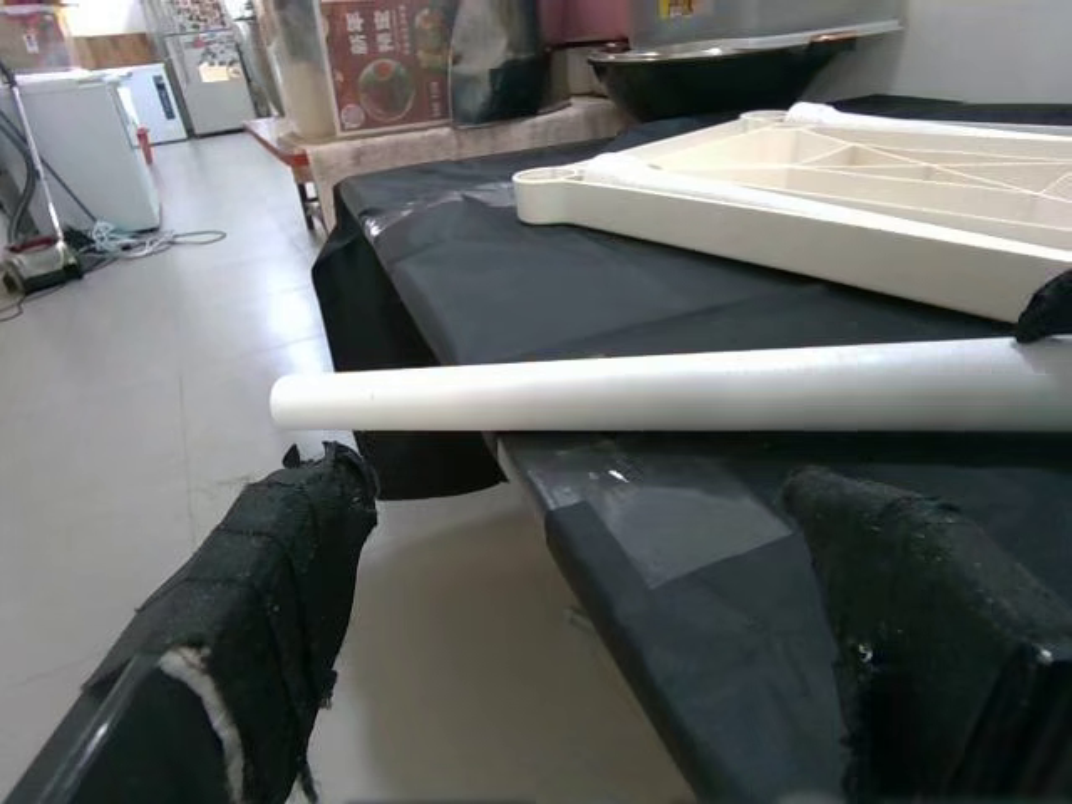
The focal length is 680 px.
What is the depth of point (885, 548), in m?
0.079
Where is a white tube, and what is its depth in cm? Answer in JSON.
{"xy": [999, 384], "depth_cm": 23.3}
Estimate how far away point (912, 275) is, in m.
0.355
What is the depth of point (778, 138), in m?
0.650
